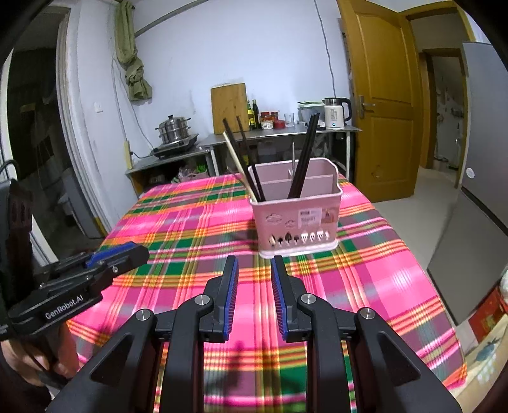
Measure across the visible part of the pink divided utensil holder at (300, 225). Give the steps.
Actual size ≈ 13.8 cm
Opposite edges: (253, 212), (340, 202)
Apparent size = sqrt((340 - 253)^2 + (212 - 202)^2) = 88 px
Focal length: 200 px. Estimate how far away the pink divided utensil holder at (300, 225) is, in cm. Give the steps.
Depth = focal length * actual size / apparent size = 200 * 13.8 / 88 = 31.4 cm
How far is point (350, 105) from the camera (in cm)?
111.4
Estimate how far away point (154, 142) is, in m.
1.644
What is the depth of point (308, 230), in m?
0.315
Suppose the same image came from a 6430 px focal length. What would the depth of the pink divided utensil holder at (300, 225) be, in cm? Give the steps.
Depth = focal length * actual size / apparent size = 6430 * 13.8 / 88 = 1008.3 cm
